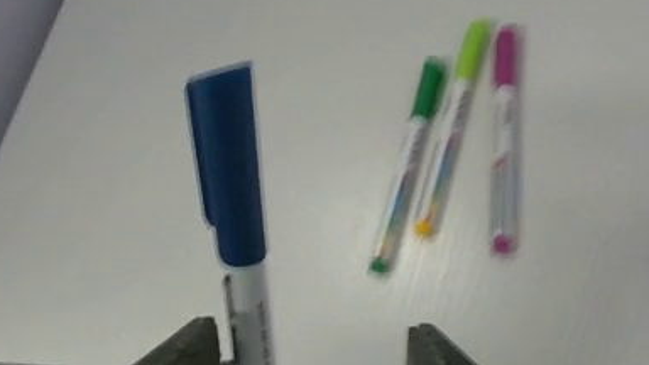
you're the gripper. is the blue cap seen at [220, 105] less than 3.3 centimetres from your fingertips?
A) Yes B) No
B) No

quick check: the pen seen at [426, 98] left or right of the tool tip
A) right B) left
A) right

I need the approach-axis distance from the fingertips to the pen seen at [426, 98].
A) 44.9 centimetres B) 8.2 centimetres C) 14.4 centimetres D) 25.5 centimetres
D) 25.5 centimetres

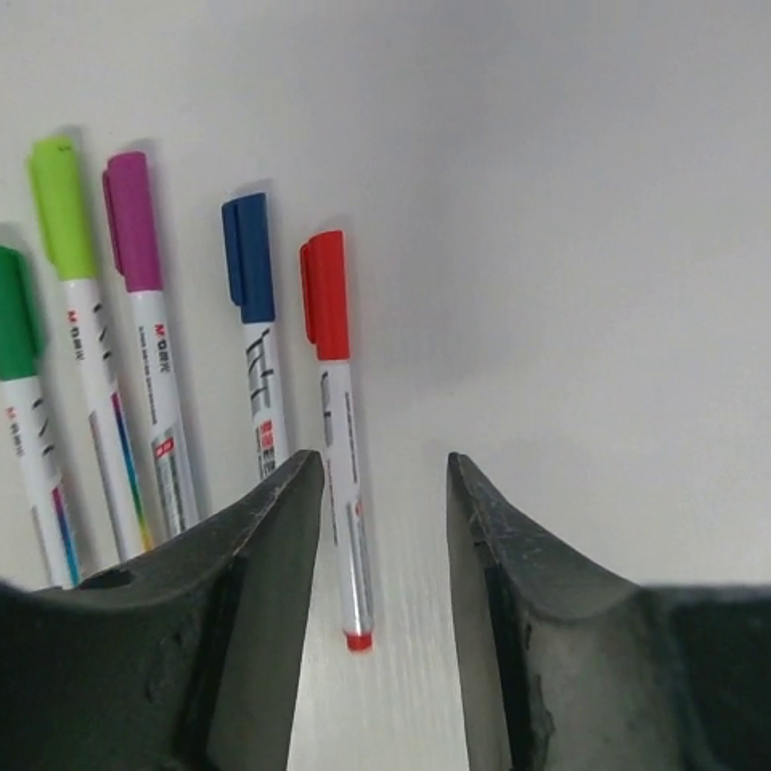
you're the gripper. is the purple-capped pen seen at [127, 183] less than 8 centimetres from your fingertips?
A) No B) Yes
A) No

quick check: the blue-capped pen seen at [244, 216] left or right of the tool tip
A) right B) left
B) left

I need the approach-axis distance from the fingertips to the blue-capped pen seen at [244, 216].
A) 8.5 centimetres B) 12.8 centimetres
A) 8.5 centimetres

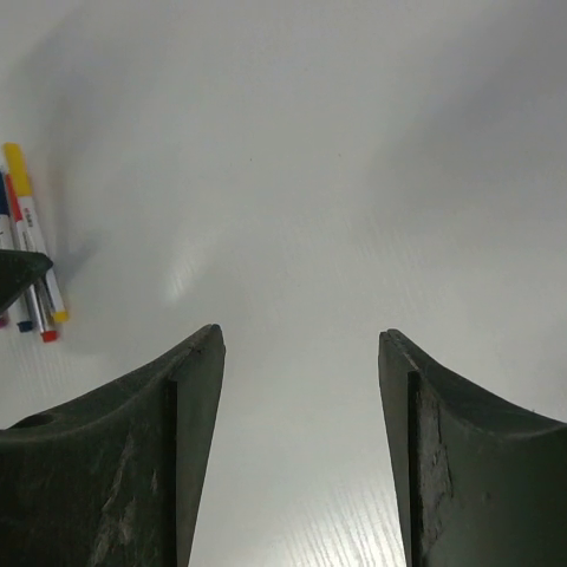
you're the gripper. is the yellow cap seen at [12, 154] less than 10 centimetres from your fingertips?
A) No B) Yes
A) No

